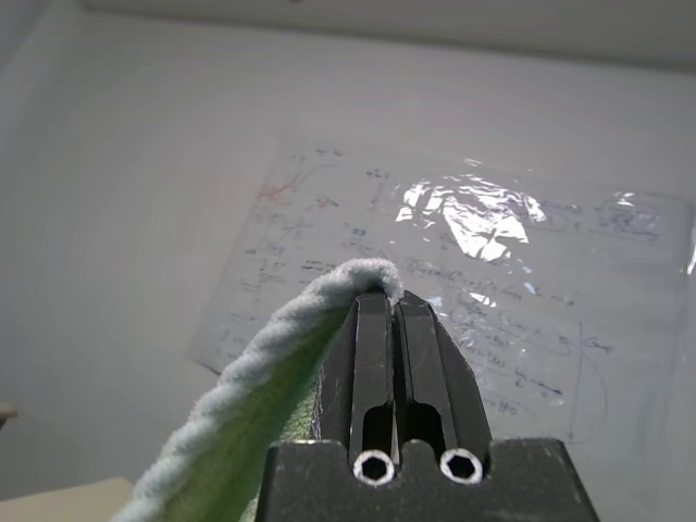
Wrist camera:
1. Does the camera see the surface at <497, 198> at a greater distance than the surface at <591, 480>? Answer in JSON.
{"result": true}
2. camera to the surface at <451, 324> distance pls
Use m. Roughly is fine. Answer in JSON.
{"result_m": 1.2}
3. Which is the far one, the surface at <235, 70> or the surface at <649, 166>? Answer in JSON.
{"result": "surface at <235, 70>"}
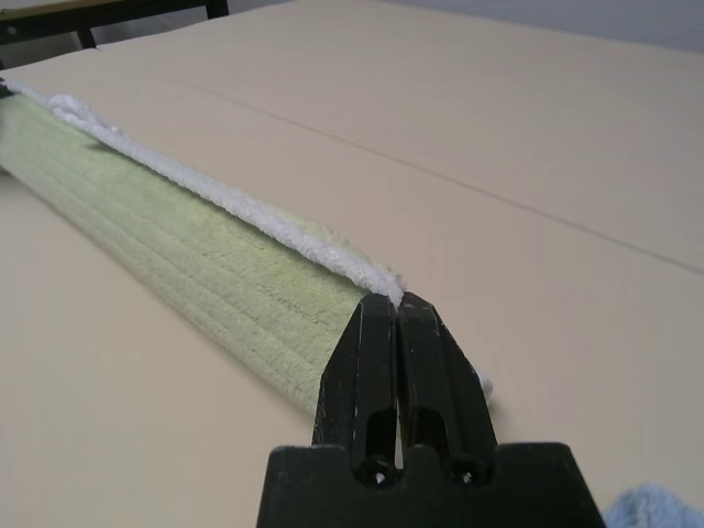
4. Does the camera see the surface at <103, 307> at a greater distance than the surface at <671, 396>? Answer in JSON.
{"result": true}
5. camera to the surface at <562, 204> distance pls
Use m. Roughly is fine. Answer in JSON.
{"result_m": 0.3}
6. Which is the far one, the surface at <683, 315> or the surface at <30, 453>? Answer in JSON.
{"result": "surface at <683, 315>"}
